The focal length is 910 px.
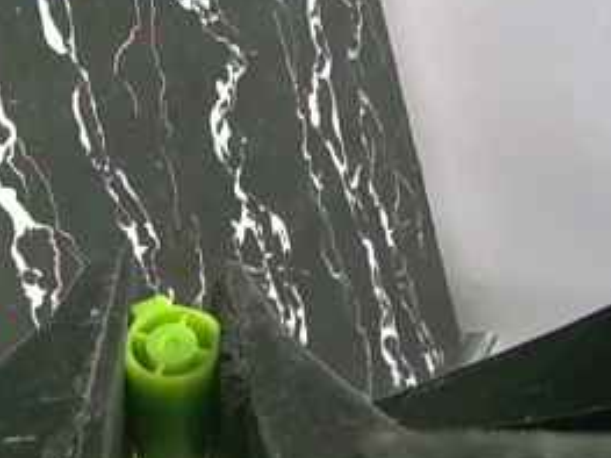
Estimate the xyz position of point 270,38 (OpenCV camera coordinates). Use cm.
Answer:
(-2.0, -10.9, 51.8)

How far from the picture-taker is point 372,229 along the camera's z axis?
2.027ft

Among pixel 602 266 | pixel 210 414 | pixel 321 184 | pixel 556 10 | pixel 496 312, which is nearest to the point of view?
pixel 210 414

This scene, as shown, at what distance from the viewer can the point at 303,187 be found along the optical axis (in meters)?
0.539

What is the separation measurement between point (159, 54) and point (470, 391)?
298 mm

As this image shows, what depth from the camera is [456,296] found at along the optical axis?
2.488 ft

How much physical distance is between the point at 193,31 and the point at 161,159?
7.4cm

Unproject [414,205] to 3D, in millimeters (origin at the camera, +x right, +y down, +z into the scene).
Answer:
(79, -18, 689)

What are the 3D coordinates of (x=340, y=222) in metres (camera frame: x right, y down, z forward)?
(0.020, -0.005, 0.577)

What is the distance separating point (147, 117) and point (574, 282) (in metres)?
0.422

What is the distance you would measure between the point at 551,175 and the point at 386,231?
0.475 ft

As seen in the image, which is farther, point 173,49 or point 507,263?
point 507,263

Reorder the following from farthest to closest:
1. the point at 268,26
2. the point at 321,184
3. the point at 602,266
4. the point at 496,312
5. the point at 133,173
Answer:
the point at 496,312
the point at 602,266
the point at 321,184
the point at 268,26
the point at 133,173

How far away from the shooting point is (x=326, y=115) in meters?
0.571

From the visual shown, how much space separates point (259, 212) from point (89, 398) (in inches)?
16.05

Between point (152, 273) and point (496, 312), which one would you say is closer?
point (152, 273)

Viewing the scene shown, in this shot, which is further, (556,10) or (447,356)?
(447,356)

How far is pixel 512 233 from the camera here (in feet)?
2.387

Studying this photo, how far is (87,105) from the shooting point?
37.8cm

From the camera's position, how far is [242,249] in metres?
0.477

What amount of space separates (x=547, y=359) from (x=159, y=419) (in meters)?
0.076

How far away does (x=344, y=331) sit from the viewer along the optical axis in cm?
57.1

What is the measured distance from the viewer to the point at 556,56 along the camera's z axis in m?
0.663
